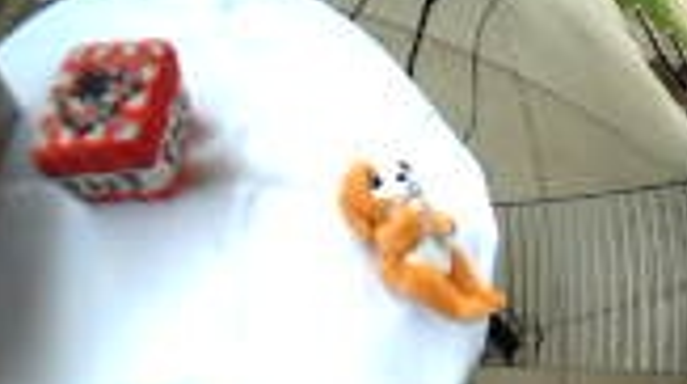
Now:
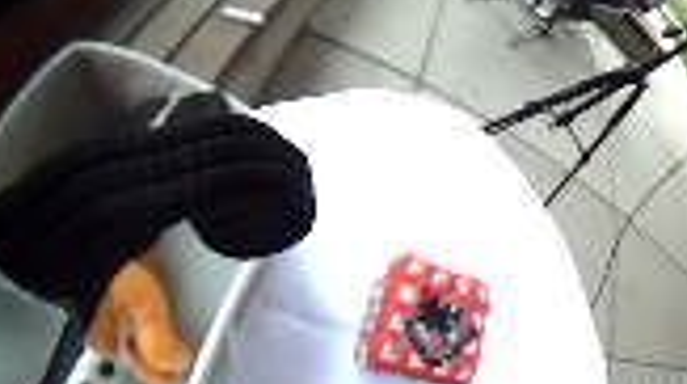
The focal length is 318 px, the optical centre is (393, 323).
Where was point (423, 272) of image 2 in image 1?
[87, 51]
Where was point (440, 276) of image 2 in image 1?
[105, 48]
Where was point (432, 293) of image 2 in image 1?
[90, 66]
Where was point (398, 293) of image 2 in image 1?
[59, 81]
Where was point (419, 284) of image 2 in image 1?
[86, 60]
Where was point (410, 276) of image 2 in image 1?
[80, 59]
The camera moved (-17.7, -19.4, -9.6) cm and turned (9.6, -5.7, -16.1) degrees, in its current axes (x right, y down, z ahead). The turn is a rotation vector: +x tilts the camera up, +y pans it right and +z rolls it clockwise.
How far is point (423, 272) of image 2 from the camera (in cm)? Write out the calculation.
In image 1: (87, 51)
Lens distortion: too large to triangulate
Depth ≈ 27.4 cm
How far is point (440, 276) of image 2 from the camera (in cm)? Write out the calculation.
In image 1: (105, 48)
Lens distortion: too large to triangulate
Depth ≈ 28.0 cm
